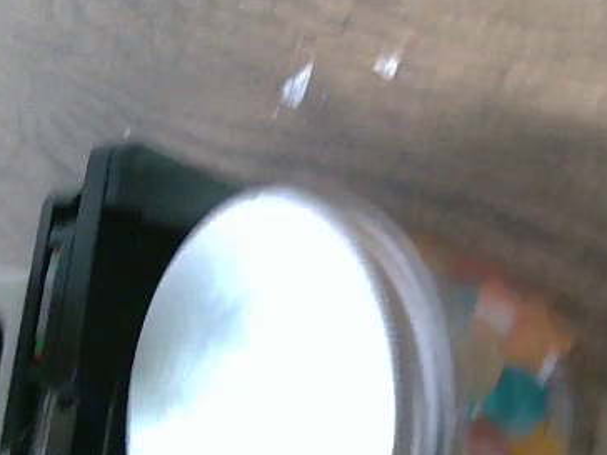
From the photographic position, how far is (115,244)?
18.3 centimetres

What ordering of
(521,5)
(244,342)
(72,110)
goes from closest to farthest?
(244,342) → (521,5) → (72,110)

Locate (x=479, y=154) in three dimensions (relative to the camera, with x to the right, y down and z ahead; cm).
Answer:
(4.7, -2.0, 17.4)

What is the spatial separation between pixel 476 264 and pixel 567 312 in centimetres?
2.8

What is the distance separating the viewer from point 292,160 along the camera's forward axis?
0.23 meters

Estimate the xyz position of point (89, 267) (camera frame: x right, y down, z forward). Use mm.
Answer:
(-57, 11, 177)

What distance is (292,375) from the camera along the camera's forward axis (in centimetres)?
11.3

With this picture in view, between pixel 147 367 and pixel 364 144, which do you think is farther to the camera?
pixel 364 144

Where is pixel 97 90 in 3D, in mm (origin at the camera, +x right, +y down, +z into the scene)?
(-110, -73, 366)

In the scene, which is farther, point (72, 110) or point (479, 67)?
point (72, 110)

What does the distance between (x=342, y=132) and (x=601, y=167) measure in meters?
0.09

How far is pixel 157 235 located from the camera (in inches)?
7.38

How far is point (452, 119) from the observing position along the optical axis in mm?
183

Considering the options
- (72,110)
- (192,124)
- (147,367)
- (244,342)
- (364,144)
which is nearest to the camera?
(244,342)

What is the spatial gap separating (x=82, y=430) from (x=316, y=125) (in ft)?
0.40

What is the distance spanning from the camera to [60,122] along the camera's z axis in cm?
39.6

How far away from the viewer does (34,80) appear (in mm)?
443

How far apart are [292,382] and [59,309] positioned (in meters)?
0.09

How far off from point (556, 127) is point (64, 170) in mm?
294

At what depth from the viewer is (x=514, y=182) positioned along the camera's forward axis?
16.4 cm

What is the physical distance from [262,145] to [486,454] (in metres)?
0.15

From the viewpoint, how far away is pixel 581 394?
5.49 inches

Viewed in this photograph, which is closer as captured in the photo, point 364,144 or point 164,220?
point 164,220
